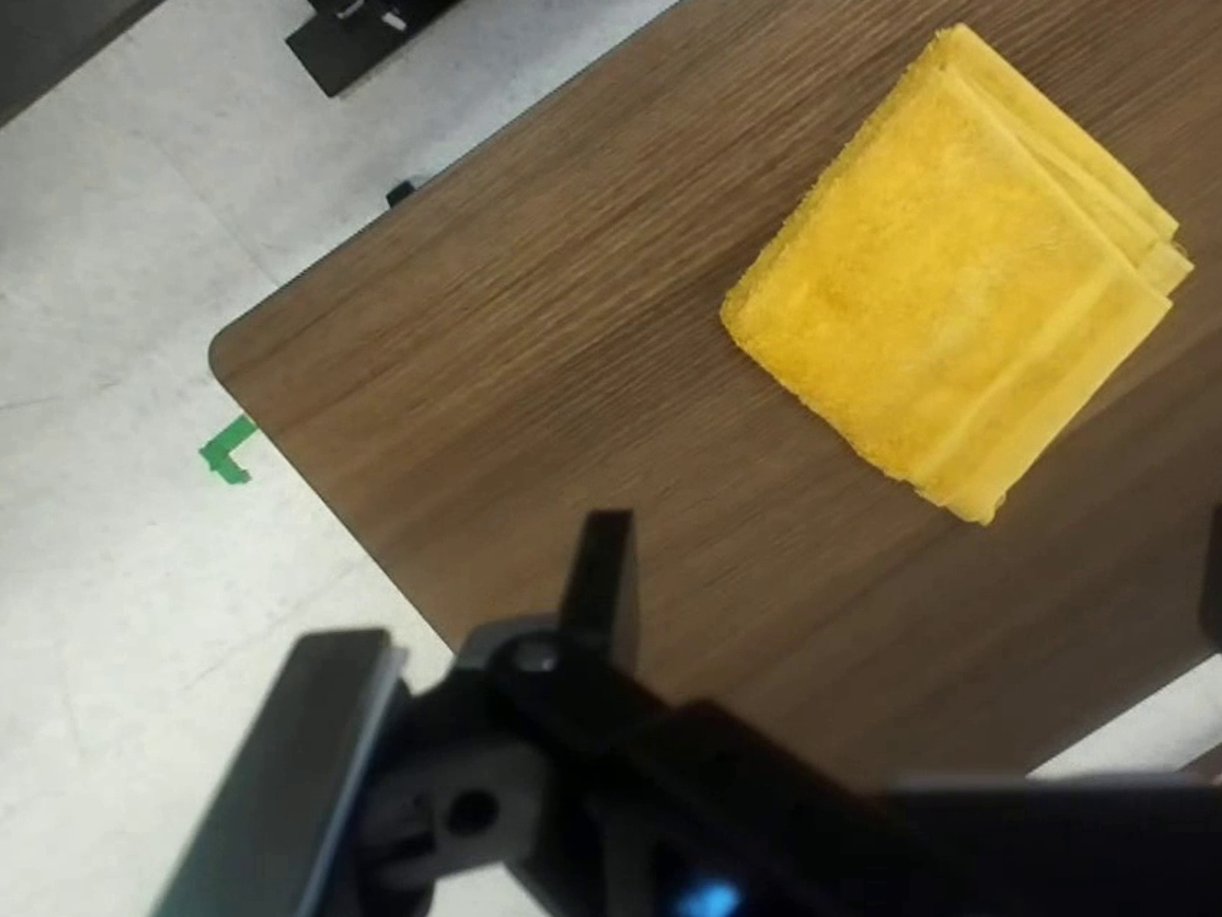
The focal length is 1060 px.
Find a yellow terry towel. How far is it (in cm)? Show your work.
Location: (943, 304)
Edges: (835, 428), (1085, 134)
Span in pixels = √((1085 − 835)² + (428 − 134)²) = 386 px
Actual span ≈ 18.1 cm
Distance from the camera = focal length × actual span ÷ span in pixels = 1060 × 18.1 ÷ 386 = 49.7 cm
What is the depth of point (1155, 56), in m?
0.497
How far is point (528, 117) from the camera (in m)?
0.484
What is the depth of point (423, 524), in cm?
52.7
